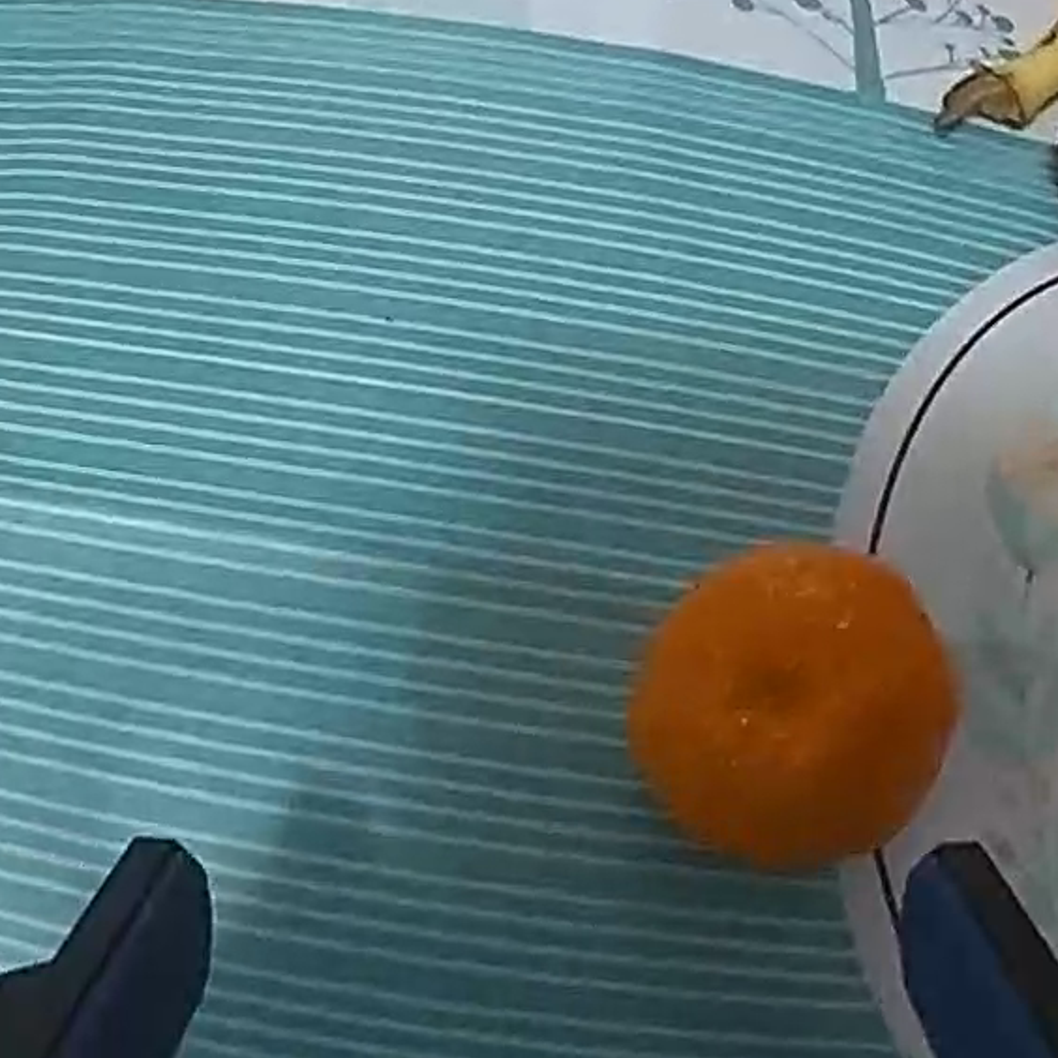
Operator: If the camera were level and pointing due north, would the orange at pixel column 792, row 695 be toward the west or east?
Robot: east
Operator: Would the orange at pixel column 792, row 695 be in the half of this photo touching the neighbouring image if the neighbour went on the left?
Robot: no
